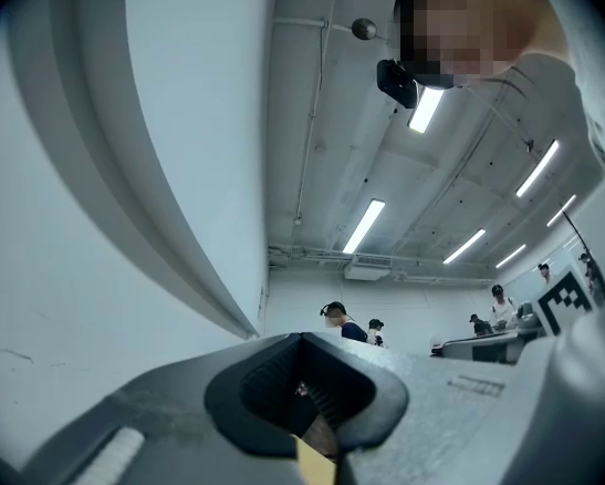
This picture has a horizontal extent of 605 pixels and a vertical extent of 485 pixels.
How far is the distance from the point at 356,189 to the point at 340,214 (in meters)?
0.528

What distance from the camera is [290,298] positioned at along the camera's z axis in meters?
3.398

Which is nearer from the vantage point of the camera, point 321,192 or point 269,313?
point 321,192

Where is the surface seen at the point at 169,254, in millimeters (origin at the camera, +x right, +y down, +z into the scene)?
(-544, 46, 568)

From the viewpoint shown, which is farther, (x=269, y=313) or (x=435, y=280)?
(x=435, y=280)

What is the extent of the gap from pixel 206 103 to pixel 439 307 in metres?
5.792

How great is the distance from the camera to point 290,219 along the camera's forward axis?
106.04 inches

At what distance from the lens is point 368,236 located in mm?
3294

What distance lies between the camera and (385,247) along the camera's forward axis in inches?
142.98

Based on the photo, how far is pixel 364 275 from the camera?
11.697ft

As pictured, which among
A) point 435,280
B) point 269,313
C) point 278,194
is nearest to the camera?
point 278,194

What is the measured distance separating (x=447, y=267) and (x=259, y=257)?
5.650 metres

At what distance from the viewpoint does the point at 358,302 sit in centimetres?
356.3

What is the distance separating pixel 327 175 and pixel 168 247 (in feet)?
6.948

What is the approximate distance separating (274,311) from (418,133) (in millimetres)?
3798

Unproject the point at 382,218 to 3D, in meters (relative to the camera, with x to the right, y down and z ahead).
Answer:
(1.488, -0.447, 2.960)

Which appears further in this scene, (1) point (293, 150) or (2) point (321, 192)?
(2) point (321, 192)

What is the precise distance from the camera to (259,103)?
110.9 cm

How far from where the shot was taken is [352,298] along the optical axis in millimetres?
3609

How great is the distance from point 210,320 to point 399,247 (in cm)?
372.8

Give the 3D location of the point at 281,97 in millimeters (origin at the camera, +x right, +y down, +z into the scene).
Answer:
(-196, -1480, 1391)

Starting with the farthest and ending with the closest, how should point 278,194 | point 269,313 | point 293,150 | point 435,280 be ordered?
point 435,280, point 269,313, point 278,194, point 293,150

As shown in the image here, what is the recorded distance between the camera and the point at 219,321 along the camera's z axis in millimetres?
1181
